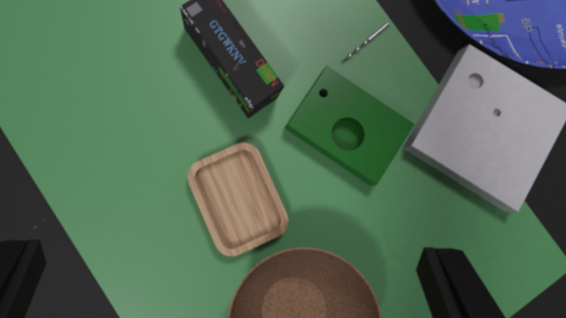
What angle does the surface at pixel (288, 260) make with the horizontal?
About 61°

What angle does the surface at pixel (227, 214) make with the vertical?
About 90°

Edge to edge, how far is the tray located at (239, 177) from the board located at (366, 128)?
About 27 millimeters

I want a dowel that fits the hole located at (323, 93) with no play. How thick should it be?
About 7 millimeters

